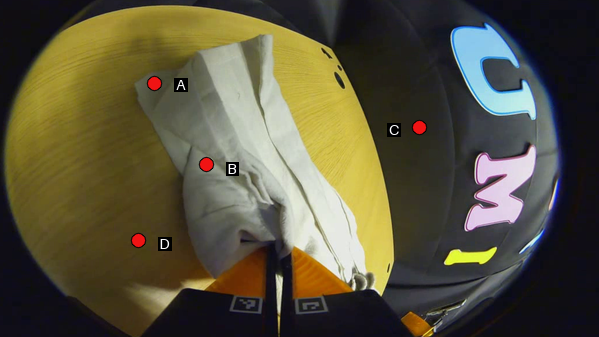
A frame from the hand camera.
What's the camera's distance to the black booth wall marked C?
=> 40.6 cm
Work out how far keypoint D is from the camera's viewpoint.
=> 6.7 cm
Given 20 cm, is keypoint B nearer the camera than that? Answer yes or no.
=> yes
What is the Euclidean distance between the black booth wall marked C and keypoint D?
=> 55.8 cm
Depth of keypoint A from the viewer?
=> 8.3 cm
